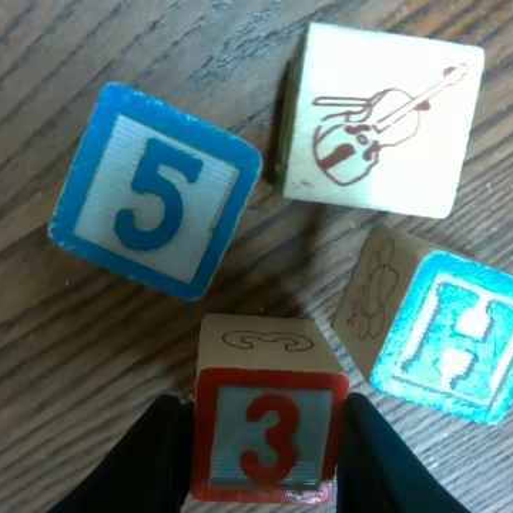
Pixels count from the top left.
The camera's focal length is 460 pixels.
fingertips to the blue cube seen at (163, 171)	Left: 1 cm; up: 5 cm; forward: 1 cm.
offset from gripper axis to the cream-white cube seen at (381, 99)	Right: 2 cm; up: 6 cm.
fingers to the cream-white cube seen at (381, 99) forward along the gripper's axis	1 cm.
